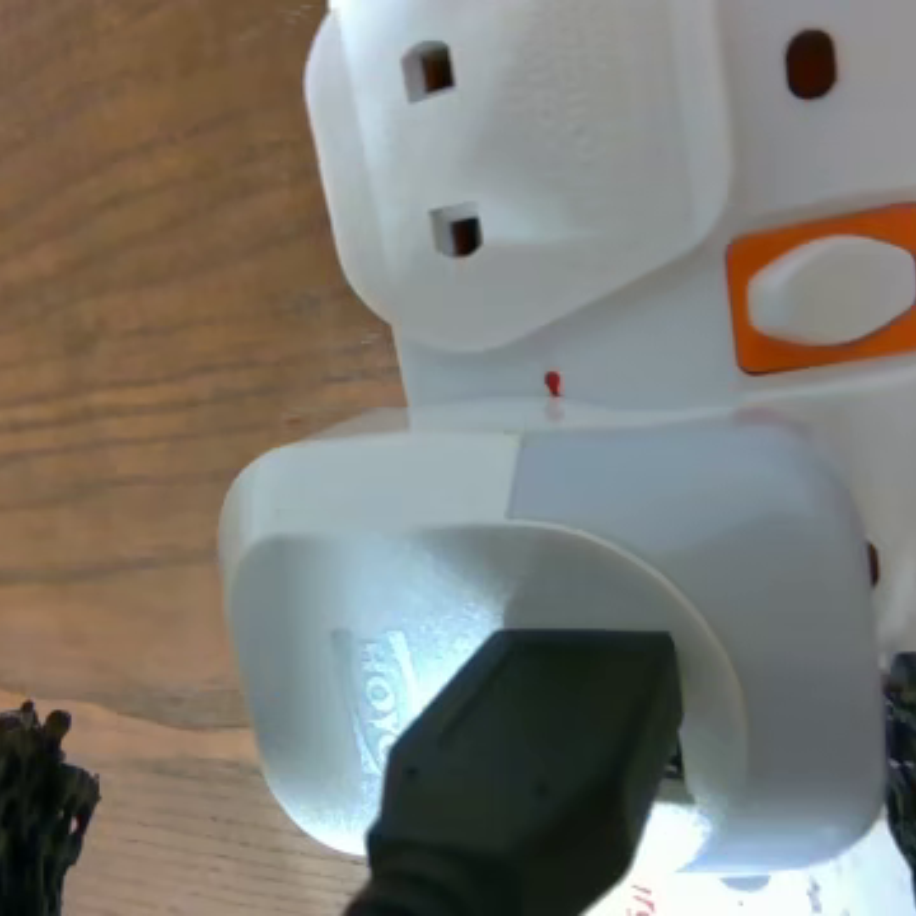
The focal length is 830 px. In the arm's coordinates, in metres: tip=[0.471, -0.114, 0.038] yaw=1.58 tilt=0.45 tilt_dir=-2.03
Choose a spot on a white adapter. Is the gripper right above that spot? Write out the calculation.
White adapter: at (637, 176)
Spot straight below the gripper: (433, 757)
Gap right in the image ≈ 0.017 m
Gap up in the image ≈ 0.064 m
Image right, in the arm's axes = (cos(yaw), sin(yaw)) = (cos(1.58), sin(1.58)) = (-0.009, 1.000)
Image up, in the arm's axes = (-sin(yaw), cos(yaw)) = (-1.000, -0.009)
Move = gap right × image right + gap up × image up = 0.017 × (-0.009, 1.000) + 0.064 × (-1.000, -0.009) = (-0.064, 0.016) m
Target = tip + move = (0.471, -0.114) + (-0.064, 0.016) = (0.407, -0.098) m
Distance to move = √((-0.064)² + 0.016²) = 0.066 m
Lined up (within 0.02 m)? 0.066 ≥ 0.02, so no
